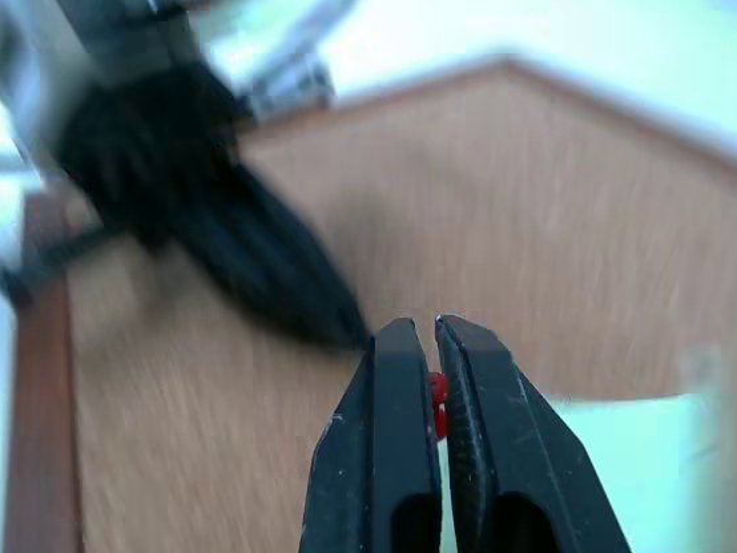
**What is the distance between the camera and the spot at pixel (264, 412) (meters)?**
0.148 meters

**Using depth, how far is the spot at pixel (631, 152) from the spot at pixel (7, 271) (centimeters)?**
24.5 centimeters

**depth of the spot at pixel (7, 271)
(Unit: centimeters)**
16.2 centimeters

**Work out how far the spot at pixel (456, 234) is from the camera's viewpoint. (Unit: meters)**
0.199 meters

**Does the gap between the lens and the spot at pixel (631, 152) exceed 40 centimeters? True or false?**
false

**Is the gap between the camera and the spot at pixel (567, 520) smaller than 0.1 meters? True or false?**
true

